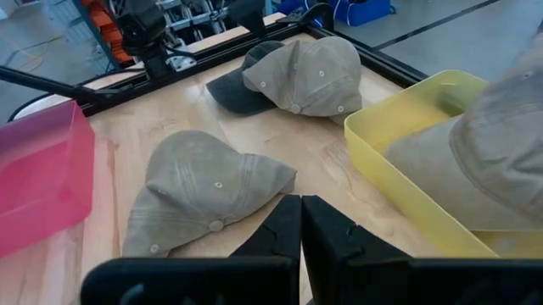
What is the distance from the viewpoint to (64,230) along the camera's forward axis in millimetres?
380

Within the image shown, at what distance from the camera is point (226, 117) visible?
0.50 meters

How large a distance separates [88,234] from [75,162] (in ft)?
0.37

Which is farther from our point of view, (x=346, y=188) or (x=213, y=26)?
(x=213, y=26)

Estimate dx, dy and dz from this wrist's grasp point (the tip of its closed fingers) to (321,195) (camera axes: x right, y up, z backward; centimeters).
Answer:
(5.1, -3.3, -23.8)

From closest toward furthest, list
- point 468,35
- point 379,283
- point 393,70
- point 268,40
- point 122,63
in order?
point 379,283 → point 393,70 → point 268,40 → point 468,35 → point 122,63

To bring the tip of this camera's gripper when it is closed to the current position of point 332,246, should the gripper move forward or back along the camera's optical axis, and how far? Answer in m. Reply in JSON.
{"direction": "back", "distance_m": 0.043}

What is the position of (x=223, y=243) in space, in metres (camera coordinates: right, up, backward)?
(-0.059, -0.105, -0.323)

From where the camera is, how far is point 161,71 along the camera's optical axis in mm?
614

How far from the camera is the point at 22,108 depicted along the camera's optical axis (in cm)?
63.2

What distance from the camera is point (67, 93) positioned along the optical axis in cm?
55.1

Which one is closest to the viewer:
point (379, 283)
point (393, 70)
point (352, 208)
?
point (379, 283)

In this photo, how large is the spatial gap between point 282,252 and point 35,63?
392.7cm

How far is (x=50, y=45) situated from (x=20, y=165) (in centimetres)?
367.1

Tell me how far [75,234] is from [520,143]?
0.52 metres

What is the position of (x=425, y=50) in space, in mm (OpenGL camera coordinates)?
(1176, 806, -2111)

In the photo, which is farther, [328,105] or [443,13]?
[443,13]

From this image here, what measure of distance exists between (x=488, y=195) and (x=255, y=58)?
42.3cm

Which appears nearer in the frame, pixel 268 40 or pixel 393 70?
pixel 393 70

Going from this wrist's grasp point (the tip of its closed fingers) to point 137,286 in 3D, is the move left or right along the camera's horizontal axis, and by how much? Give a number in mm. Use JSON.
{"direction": "left", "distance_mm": 29}

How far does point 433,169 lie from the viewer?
27.8cm

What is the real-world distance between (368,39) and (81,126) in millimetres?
2449

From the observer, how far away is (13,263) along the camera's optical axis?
356 millimetres

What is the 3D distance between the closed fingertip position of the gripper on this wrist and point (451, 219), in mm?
190

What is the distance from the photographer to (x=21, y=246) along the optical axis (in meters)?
0.37

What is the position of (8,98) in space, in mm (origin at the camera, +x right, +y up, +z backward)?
(-2427, 513, -2504)

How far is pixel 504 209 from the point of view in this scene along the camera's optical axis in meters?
0.24
